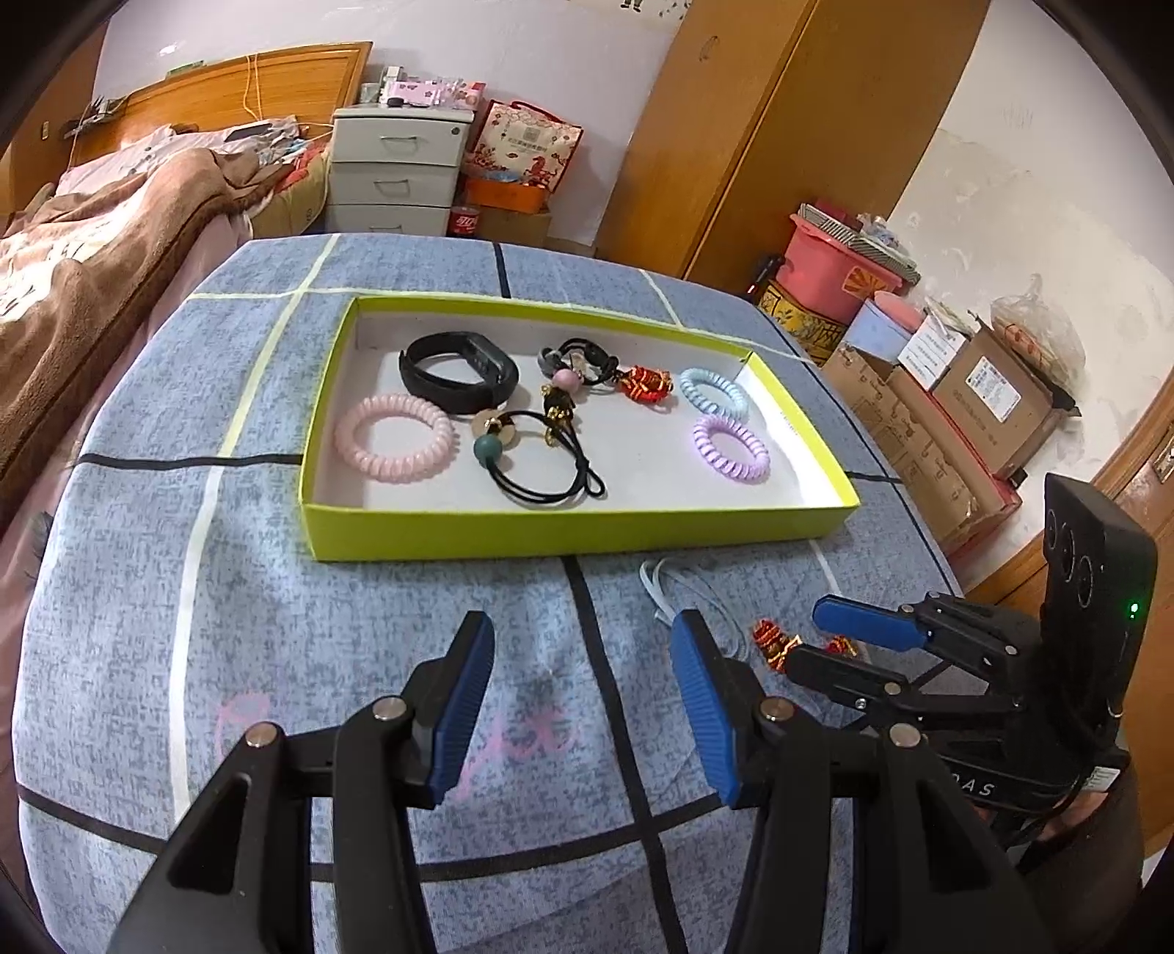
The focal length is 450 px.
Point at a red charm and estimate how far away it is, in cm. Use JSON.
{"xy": [646, 385], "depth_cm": 26.6}
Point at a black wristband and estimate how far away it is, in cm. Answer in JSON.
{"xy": [486, 359], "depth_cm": 23.0}
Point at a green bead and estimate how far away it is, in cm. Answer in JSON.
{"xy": [486, 448], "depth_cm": 19.5}
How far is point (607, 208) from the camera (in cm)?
152.5
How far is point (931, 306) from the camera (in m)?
0.686
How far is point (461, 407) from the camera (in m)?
0.209
